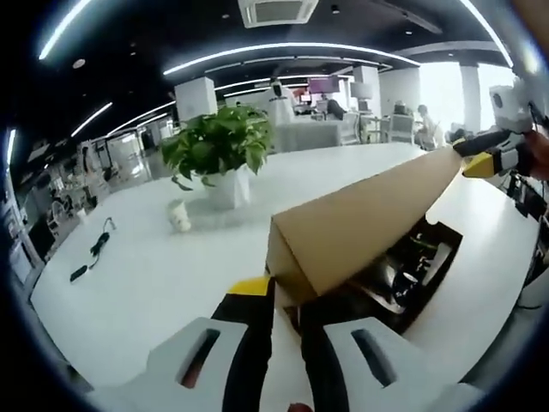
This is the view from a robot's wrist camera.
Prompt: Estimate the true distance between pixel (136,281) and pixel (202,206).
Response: 0.35m.

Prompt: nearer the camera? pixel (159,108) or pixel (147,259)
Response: Pixel (147,259).

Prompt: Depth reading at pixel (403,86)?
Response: 4.09m.

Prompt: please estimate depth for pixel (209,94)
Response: 4.74m.

